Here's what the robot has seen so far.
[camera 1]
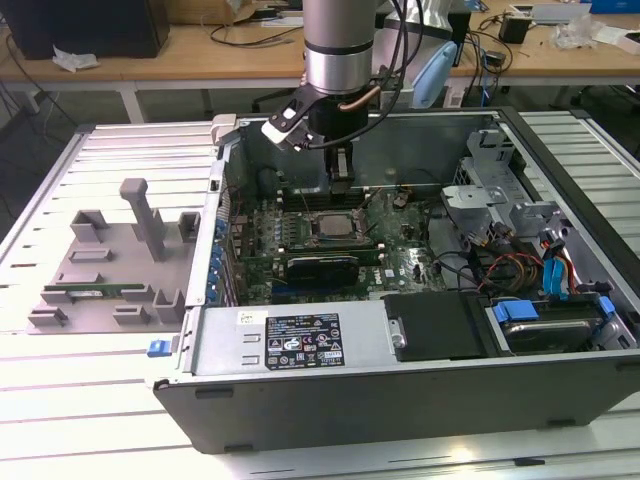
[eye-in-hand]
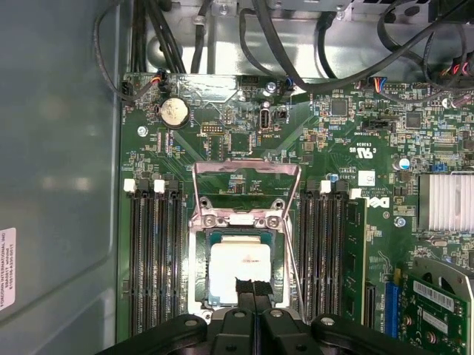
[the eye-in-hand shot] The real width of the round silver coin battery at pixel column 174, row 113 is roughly 2 cm.
